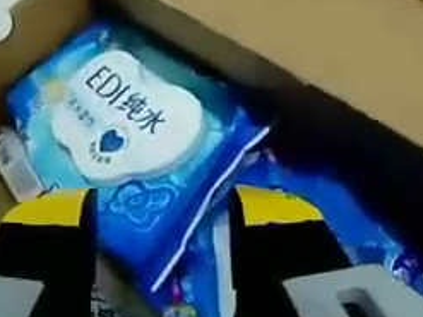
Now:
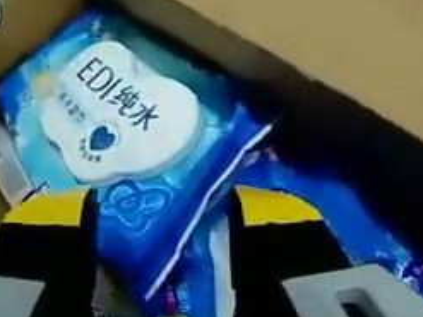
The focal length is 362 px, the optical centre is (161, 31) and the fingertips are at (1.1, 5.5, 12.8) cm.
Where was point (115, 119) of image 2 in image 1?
[124, 123]
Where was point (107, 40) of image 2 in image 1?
[114, 49]
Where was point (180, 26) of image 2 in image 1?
[184, 35]
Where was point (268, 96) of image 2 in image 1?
[266, 101]
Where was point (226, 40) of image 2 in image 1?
[227, 48]
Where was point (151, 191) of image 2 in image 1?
[158, 190]
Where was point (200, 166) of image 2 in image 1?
[203, 166]
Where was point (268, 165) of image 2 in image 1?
[267, 165]
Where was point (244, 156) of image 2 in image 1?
[244, 157]
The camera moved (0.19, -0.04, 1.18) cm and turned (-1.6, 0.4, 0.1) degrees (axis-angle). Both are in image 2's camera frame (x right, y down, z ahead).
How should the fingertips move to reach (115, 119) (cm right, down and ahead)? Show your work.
Match in image 1: (124, 123)
Lens distortion: small
Corrected for the turn = (124, 123) rotated by (1.6, -0.4, -0.1) degrees = (122, 112)
Shift in x = 122 - 115 = 7 px, too small to triangulate
Depth ~ 18.2 cm
Right of the camera = (x - centre x) * depth / focal length = (115 - 161) * 18.2 / 362 = -2.3 cm
Down from the camera = (y - centre y) * depth / focal length = (119 - 31) * 18.2 / 362 = 4.4 cm
Offset = (right, down, depth) - fingertips = (-2.3, 4.4, 18.2) - (1.1, 5.5, 12.8) = (-3.4, -1.1, 5.4) cm
If I closed now, would that point be between the fingertips? no
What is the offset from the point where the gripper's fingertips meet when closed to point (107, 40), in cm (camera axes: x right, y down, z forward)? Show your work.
Match in image 1: (114, 49)
Lens distortion: small
Corrected for the turn = (114, 49) rotated by (1.6, -0.4, -0.1) degrees = (111, 39)
Shift in x = 111 - 107 = 4 px, too small to triangulate
Depth ~ 23.7 cm
Right of the camera = (x - centre x) * depth / focal length = (107 - 161) * 23.7 / 362 = -3.5 cm
Down from the camera = (y - centre y) * depth / focal length = (40 - 31) * 23.7 / 362 = 0.6 cm
Offset = (right, down, depth) - fingertips = (-3.5, 0.6, 23.7) - (1.1, 5.5, 12.8) = (-4.6, -4.9, 10.9) cm
If I closed now, would that point be between the fingertips? no
